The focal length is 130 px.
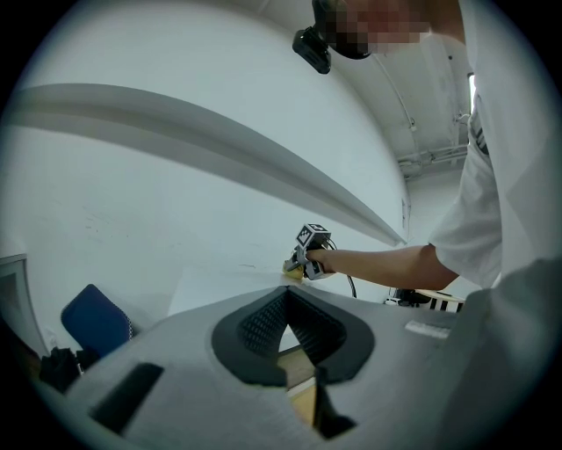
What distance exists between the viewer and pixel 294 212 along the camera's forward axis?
729 mm

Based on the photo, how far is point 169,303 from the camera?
373 millimetres

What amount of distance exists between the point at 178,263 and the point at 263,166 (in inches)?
22.51

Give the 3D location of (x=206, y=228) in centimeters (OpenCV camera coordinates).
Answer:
(-30.1, 1.8, 48.3)

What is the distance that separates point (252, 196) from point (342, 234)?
748 millimetres

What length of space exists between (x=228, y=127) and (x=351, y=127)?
945mm

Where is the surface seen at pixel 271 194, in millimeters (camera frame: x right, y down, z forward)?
(-55, -150, 655)

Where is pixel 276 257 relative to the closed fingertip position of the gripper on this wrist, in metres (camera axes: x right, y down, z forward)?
(-0.040, 0.115, 0.540)

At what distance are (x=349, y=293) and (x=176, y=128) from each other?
159.8 cm

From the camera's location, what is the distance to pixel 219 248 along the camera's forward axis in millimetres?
505

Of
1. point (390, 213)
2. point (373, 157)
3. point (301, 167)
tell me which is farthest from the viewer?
point (390, 213)

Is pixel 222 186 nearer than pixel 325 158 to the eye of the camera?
Yes

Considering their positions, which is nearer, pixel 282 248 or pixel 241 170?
pixel 241 170

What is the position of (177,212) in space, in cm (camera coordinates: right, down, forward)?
(-39.7, -4.6, 42.4)

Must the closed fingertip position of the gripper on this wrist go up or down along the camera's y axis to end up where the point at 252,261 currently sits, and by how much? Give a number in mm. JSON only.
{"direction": "down", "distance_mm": 116}

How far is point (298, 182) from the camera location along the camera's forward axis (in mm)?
744

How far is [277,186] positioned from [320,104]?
2.049ft

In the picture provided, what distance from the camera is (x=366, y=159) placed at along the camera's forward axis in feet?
3.078

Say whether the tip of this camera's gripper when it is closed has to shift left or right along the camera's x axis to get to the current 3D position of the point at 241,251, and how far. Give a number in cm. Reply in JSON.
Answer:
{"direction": "left", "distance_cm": 18.9}

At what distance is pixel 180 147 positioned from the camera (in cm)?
42.1

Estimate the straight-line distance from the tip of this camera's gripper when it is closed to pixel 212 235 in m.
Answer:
0.480

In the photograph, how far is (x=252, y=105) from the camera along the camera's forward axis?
0.415 meters

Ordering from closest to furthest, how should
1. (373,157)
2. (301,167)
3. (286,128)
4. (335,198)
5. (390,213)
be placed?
(286,128), (301,167), (335,198), (373,157), (390,213)

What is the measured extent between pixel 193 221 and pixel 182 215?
0.049 m

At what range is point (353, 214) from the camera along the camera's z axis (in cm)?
107.3

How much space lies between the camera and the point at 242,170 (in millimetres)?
575
